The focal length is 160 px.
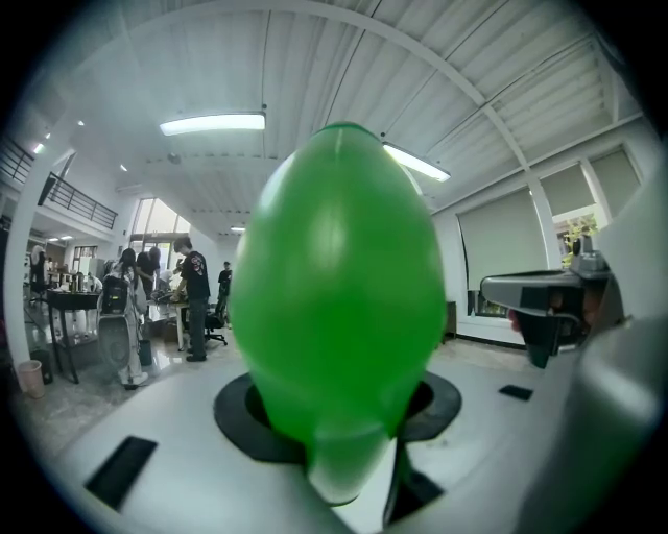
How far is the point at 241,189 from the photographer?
8.187 feet

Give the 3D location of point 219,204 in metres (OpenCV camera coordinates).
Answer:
(-2.608, -1.390, 2.895)

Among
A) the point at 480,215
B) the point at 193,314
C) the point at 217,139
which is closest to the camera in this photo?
the point at 217,139

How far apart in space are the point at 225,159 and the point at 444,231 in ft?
13.83

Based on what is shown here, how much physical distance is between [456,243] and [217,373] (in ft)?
14.63

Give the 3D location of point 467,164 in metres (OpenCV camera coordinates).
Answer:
(2.043, -1.624, 1.786)

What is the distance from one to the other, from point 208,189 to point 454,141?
4066 millimetres

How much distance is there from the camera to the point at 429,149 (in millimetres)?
1679

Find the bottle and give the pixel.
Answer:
(340, 281)

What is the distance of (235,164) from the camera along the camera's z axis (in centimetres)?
173.5

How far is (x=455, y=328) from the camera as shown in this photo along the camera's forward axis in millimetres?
2562

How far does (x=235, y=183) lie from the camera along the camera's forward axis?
2293 millimetres

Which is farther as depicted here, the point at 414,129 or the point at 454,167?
the point at 454,167

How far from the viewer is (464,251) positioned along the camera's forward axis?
2630 mm

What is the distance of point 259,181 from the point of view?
2.38 metres

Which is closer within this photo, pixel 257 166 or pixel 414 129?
pixel 414 129

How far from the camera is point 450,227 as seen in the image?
2902 millimetres

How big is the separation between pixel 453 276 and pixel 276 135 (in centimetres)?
387.0
